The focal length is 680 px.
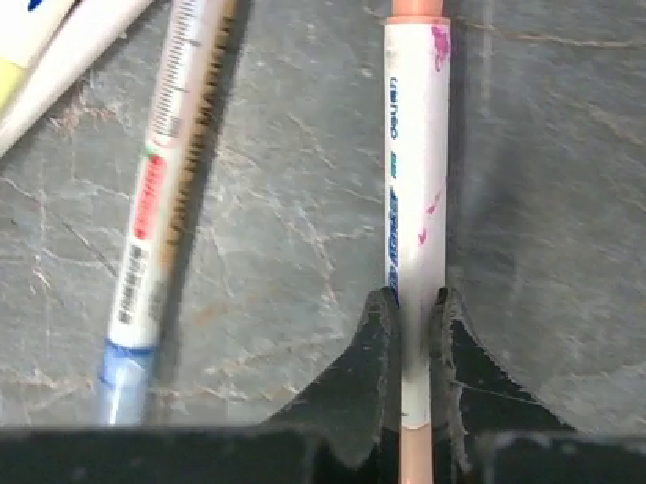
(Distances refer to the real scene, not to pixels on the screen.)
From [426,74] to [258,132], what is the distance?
4.3cm

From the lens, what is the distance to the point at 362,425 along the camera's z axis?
78mm

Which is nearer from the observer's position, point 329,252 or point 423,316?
point 423,316

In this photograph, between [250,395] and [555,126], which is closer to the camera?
[555,126]

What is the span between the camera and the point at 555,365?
158mm

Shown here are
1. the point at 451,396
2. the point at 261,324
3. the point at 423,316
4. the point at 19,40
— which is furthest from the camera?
the point at 261,324

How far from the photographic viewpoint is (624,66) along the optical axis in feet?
0.459

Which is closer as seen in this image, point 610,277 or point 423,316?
point 423,316

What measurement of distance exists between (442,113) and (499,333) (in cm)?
5.6

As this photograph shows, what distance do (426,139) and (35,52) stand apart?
81mm

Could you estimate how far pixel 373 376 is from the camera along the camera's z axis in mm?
95

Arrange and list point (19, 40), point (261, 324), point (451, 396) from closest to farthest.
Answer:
1. point (451, 396)
2. point (19, 40)
3. point (261, 324)

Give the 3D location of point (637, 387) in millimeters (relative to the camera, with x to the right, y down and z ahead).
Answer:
(77, 36, 156)

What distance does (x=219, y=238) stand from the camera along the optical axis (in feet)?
0.537

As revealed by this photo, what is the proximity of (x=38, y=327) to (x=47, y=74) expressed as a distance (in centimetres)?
6.2

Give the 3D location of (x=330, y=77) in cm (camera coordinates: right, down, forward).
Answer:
(0.2, -3.6, 15.1)

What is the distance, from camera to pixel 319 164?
0.156 meters

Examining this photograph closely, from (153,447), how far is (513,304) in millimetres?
132

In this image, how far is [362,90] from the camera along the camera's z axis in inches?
5.93

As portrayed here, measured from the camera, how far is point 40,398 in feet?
0.594

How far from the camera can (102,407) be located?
6.81 inches

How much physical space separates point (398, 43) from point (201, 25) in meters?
0.043

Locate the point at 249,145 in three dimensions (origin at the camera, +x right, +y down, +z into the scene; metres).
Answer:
(-0.016, -0.022, 0.158)
